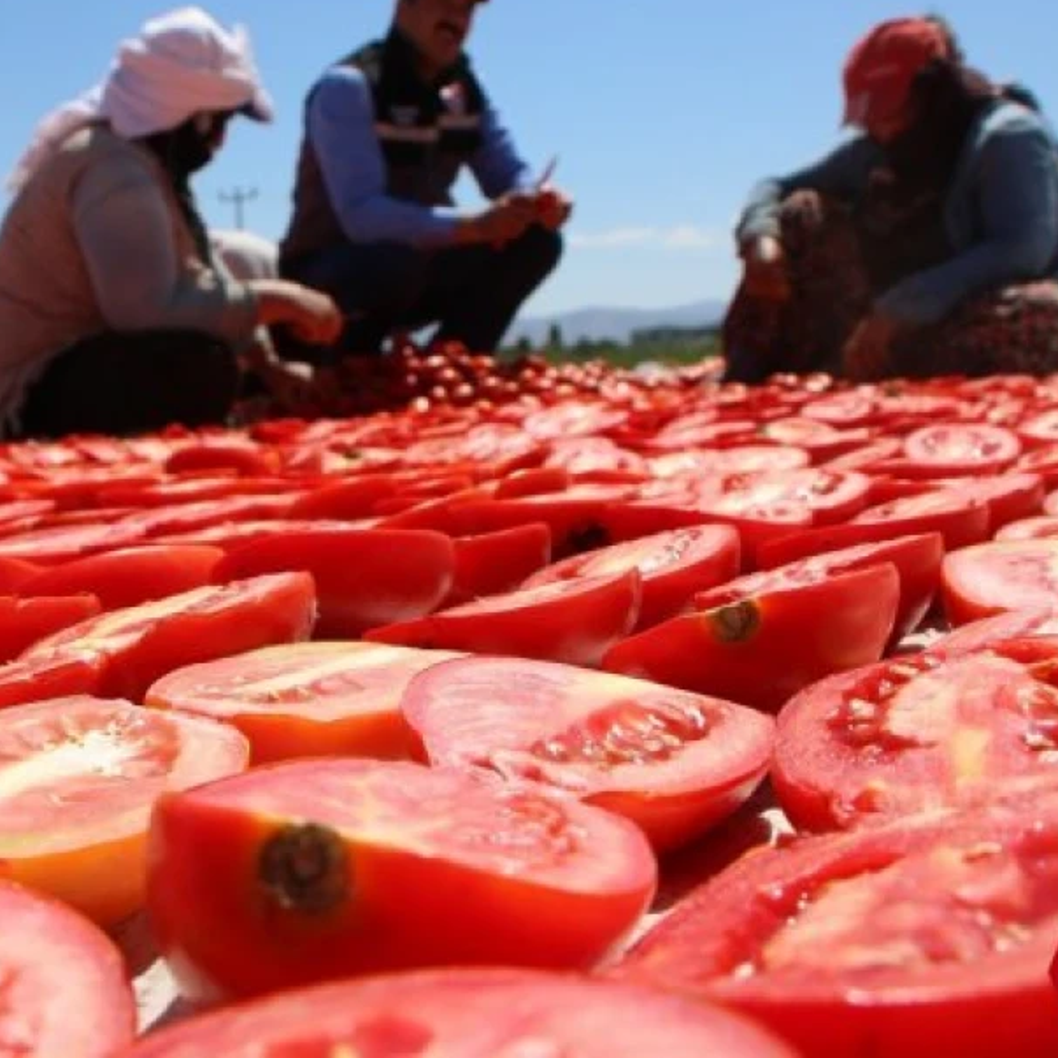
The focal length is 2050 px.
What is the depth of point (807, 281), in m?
4.838
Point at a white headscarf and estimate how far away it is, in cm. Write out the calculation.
Location: (160, 85)
Edge pixels: (13, 171), (250, 48)
Size in the image = sqrt((250 - 13)^2 + (171 - 48)^2) = 267 px
Actual size: about 51.6 cm
Distance from the camera = focal length * actual size / size in the image = 2050 * 51.6 / 267 = 396.2 cm
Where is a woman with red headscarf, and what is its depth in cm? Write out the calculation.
Location: (915, 232)
Edge pixels: (739, 381), (1039, 120)
Size in the image = sqrt((1039 - 739)^2 + (381 - 120)^2) = 398 px
Actual size: about 86.2 cm
Distance from the camera = focal length * actual size / size in the image = 2050 * 86.2 / 398 = 444.0 cm
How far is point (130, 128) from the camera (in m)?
3.942
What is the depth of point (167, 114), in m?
3.946
